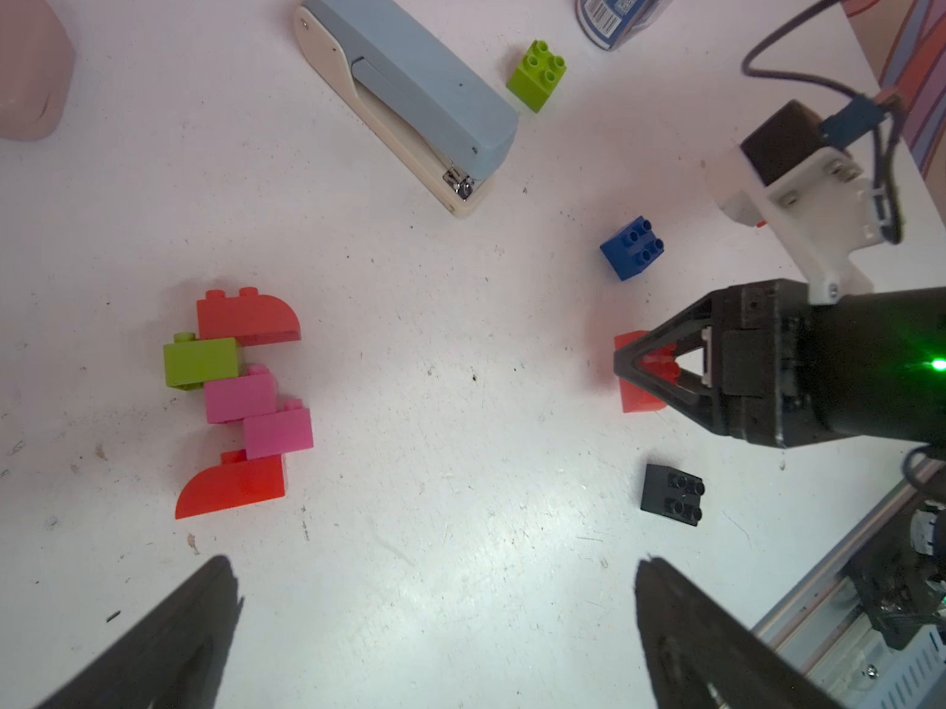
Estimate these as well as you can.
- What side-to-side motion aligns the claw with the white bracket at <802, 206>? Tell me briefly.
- Best guess: 18.3 centimeters right.
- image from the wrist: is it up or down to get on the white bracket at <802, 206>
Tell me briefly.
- Direction: up.
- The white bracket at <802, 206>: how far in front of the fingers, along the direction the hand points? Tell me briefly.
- 14.6 centimeters along the approach axis.
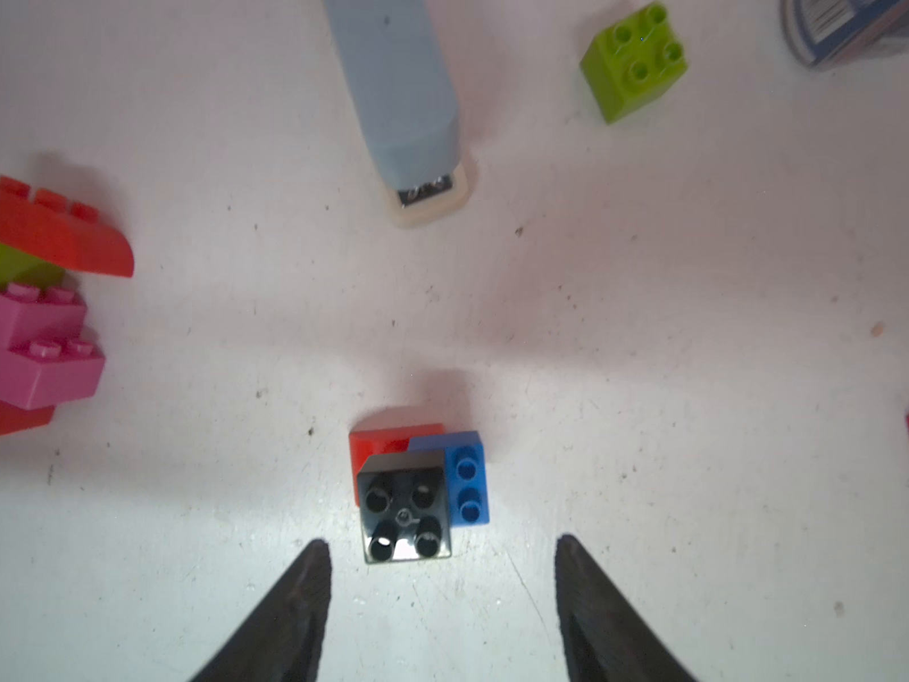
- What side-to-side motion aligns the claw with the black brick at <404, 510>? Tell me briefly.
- Best guess: 1.7 centimeters left.
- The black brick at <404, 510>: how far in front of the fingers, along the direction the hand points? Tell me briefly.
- 3.6 centimeters along the approach axis.
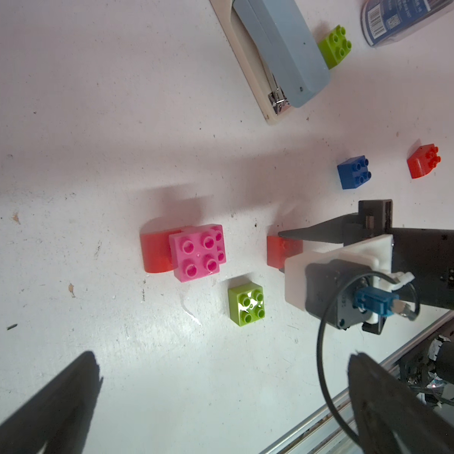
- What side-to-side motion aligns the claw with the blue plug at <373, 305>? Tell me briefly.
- Best guess: 9.2 centimeters right.
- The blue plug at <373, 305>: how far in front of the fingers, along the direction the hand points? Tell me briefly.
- 5.2 centimeters along the approach axis.
